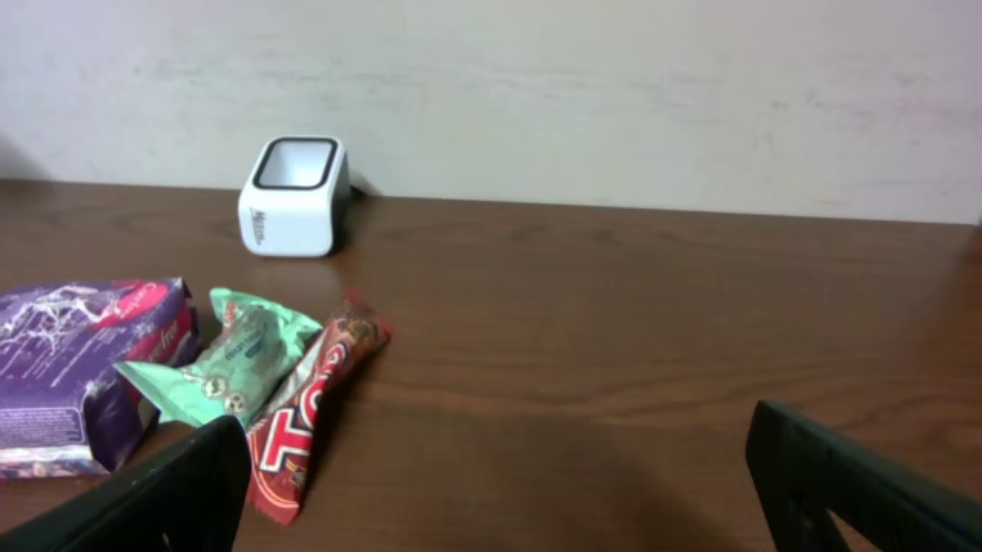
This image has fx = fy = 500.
As seen in the frame, on which horizontal side of the purple foil packet at pixel [80, 324] are the fingertips?

right

Could the fingertips reach the pale green packet at pixel [226, 382] only by traveling more than 20 in in a straight line? Yes or no?

no

